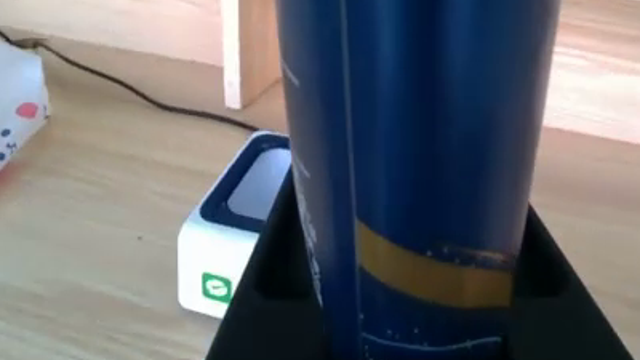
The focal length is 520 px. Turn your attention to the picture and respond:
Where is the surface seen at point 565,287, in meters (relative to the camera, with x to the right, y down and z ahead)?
(0.038, 0.016, 0.078)

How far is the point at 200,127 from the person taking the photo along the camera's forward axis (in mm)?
523

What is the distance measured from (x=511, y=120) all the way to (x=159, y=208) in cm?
38.1

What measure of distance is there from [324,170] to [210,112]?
0.51 meters

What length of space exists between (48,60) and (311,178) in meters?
0.68

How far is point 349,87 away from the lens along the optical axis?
2.12 inches

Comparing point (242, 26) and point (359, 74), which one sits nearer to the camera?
point (359, 74)

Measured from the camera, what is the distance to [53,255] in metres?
0.36

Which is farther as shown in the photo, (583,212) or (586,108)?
(586,108)

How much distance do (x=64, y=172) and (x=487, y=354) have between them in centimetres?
44.3

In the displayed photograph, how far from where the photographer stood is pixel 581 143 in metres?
0.50

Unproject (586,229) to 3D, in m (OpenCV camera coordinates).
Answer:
(0.207, 0.039, 0.393)

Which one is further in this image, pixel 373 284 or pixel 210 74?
pixel 210 74

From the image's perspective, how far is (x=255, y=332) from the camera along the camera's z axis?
0.07m

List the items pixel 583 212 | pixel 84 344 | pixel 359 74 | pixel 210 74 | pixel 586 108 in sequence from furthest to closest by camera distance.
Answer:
1. pixel 210 74
2. pixel 586 108
3. pixel 583 212
4. pixel 84 344
5. pixel 359 74

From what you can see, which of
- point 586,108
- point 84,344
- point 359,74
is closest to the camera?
point 359,74

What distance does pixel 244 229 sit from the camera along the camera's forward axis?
0.29m

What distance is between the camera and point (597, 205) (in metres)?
0.42

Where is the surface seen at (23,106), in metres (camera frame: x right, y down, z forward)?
(-0.248, -0.062, 0.451)

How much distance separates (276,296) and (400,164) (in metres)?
0.04

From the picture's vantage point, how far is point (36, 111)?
1.490 feet

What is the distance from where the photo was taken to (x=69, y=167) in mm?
450
